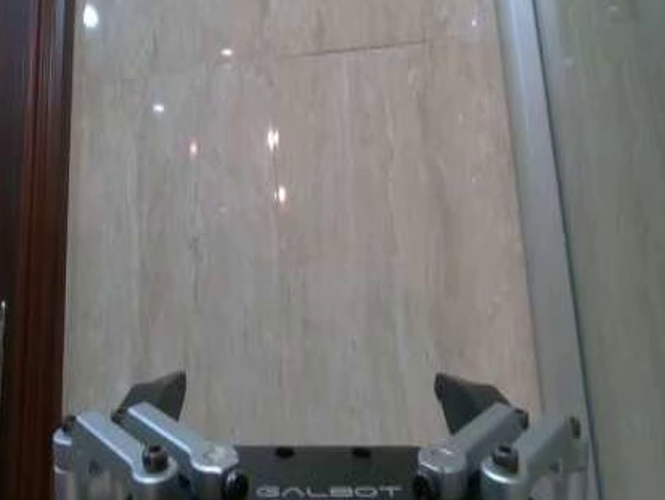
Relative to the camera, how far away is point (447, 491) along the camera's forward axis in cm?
12.9

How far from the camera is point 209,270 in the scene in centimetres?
57.1

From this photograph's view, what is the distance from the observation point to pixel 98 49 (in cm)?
61.2

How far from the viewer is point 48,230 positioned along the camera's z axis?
0.561m

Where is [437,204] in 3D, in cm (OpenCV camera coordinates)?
(11.4, -3.8, 58.0)

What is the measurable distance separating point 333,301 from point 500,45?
29.1 cm

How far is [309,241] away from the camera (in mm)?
574

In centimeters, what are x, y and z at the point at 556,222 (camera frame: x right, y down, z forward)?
(22.2, -2.1, 53.9)

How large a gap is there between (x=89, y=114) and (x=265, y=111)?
0.215 metres

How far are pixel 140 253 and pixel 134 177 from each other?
0.068 m

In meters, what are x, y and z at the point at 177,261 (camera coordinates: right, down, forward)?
(-0.173, 0.009, 0.573)

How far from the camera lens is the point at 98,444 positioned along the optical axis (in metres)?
0.137

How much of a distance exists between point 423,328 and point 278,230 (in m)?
0.173

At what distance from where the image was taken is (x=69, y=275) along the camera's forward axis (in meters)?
0.571

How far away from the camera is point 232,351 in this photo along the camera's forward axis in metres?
0.558

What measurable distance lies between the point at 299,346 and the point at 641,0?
458 millimetres

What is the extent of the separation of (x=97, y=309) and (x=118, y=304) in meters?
0.025

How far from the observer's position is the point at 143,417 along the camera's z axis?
14.6cm
